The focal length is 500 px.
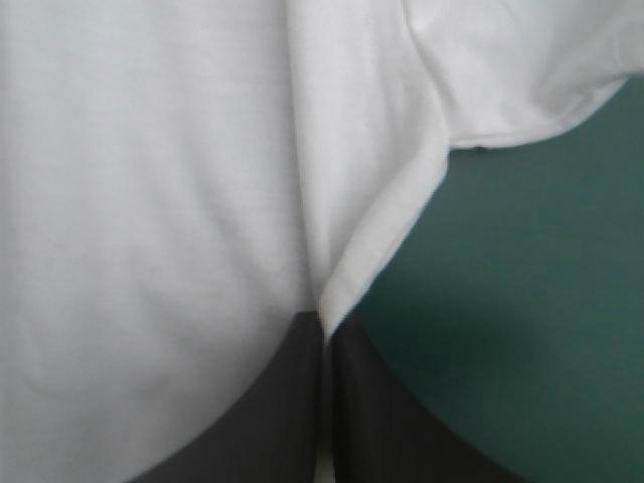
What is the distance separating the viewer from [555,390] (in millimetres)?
135

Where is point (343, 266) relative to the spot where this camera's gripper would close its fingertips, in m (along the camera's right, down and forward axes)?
(0.004, -0.020, 0.004)

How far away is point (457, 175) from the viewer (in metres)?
0.13

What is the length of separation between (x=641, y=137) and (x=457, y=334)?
0.230 feet

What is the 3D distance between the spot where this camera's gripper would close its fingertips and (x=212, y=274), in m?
0.04

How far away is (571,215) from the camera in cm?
13.2

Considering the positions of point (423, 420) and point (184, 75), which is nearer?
point (423, 420)

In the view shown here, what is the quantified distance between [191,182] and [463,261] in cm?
7.5

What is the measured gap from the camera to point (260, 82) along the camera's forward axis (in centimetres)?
13.0

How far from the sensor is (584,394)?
135 millimetres

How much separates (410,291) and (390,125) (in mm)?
44

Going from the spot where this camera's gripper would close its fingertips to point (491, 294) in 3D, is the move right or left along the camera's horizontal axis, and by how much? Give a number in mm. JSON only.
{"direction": "right", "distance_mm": 44}

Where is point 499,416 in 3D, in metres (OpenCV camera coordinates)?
(0.048, 0.054, 0.136)

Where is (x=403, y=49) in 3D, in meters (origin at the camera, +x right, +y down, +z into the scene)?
(0.021, -0.043, 0.128)

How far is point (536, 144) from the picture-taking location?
5.14 inches

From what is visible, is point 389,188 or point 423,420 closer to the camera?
point 423,420

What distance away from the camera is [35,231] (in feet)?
0.43

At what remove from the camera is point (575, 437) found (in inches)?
5.36

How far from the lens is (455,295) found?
133 mm

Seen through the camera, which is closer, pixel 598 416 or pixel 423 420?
pixel 423 420

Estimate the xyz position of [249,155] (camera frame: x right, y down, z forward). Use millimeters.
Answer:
(-19, -16, 130)

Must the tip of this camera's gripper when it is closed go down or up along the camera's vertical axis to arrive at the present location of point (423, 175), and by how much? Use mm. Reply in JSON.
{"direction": "up", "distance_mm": 43}

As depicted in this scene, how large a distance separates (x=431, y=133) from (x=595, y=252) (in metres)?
0.05

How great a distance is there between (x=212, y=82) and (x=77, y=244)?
0.06 metres
